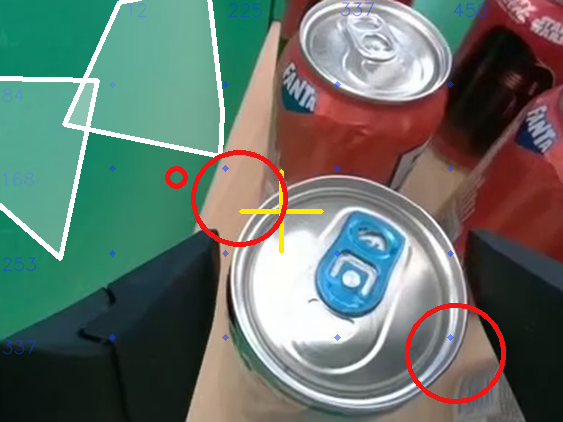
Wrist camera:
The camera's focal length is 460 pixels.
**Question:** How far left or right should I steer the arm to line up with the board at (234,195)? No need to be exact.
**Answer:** Maybe 49 mm left.

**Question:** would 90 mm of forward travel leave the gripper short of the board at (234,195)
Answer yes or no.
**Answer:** yes

